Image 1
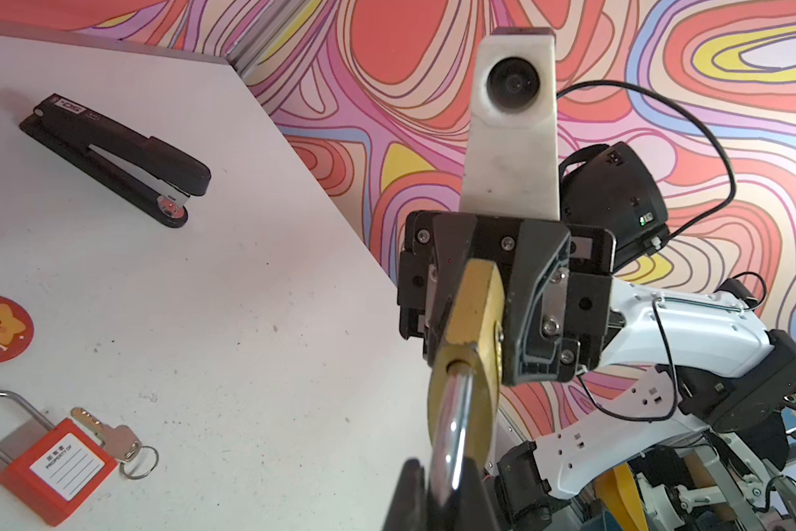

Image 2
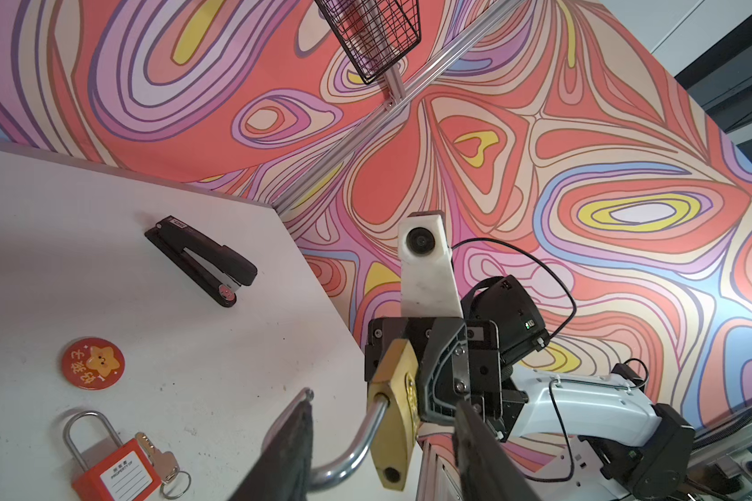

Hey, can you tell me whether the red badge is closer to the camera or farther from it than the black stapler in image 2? closer
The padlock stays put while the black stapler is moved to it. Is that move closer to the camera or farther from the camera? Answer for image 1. closer
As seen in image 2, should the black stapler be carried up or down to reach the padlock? down
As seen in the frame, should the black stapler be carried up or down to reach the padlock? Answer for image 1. down
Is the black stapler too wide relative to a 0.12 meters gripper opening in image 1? no
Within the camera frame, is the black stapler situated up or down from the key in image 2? up
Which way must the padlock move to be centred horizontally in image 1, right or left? right
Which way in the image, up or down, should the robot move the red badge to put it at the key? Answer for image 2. down
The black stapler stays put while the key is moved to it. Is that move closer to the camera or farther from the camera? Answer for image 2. farther
